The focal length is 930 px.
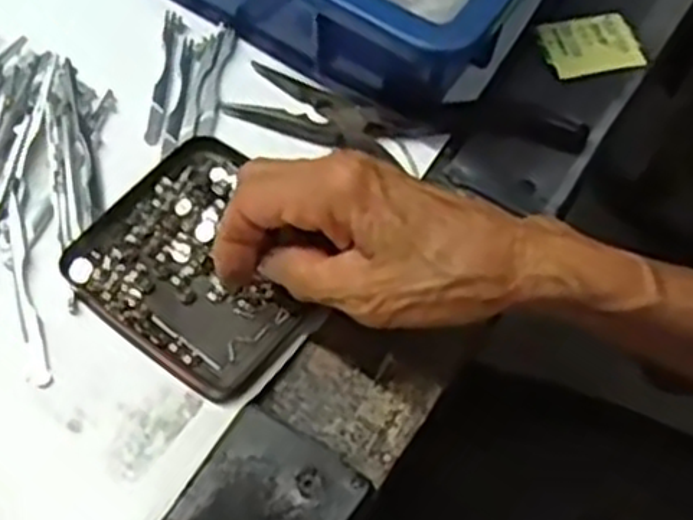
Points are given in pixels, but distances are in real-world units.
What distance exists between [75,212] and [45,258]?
26mm

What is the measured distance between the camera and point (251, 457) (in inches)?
13.48

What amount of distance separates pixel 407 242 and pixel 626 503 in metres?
0.187

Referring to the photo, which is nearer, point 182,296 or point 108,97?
point 182,296

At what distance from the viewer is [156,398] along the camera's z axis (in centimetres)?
36.2

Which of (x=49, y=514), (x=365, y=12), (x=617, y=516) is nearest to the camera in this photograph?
(x=49, y=514)

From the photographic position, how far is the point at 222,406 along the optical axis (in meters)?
0.358

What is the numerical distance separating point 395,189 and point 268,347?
0.091 meters

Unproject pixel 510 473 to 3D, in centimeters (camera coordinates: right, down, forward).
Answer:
(7.3, 9.7, 43.2)

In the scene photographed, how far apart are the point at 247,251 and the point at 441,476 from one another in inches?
5.90

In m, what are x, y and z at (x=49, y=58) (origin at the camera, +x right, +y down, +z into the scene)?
(-0.146, -0.100, 0.441)

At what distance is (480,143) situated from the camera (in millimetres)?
439

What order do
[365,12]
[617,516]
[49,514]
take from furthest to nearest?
[617,516], [365,12], [49,514]

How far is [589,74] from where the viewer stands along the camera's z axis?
463 mm

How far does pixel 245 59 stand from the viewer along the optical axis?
46.0cm

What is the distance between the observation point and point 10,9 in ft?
1.526

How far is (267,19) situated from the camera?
466mm

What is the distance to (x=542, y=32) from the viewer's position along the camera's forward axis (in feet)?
1.564

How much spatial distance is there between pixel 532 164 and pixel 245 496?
20.3 cm

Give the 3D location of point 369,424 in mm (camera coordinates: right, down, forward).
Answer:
(9, 64, 365)

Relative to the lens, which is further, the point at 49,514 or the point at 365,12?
the point at 365,12

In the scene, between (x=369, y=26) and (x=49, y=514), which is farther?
(x=369, y=26)
